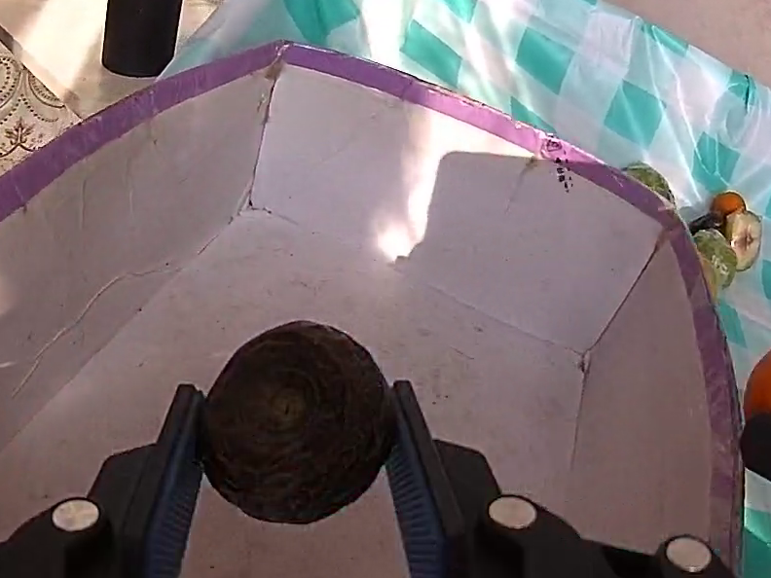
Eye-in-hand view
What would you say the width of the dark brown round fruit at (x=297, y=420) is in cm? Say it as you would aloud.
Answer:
four centimetres
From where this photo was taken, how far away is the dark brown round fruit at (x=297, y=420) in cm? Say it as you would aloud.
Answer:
eleven centimetres
